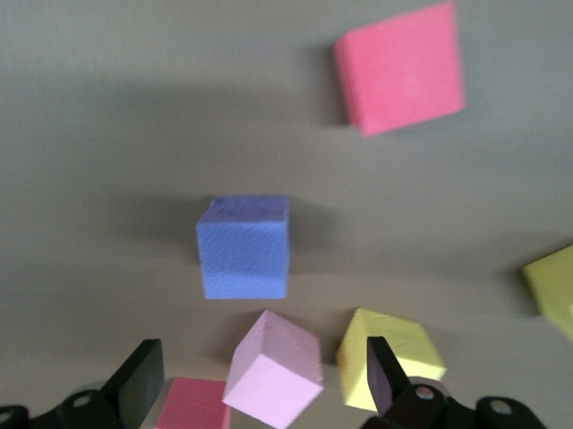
### Spin the picture half a turn in its own plane. Which side of the light blue block at (243, 228) is the pink block at (398, 64) on then, right or left?
left

### If you widened the canvas to add room next to the pink block at (398, 64) on the side away from the light blue block at (243, 228), which edge would you extend, left or right?
right

### Viewed in portrait after an anticlockwise quarter-turn, does the yellow block at (408, 340) lie toward the top or bottom?
top

### Would cropping away the right half of this picture keep the yellow block at (408, 340) in view?
no

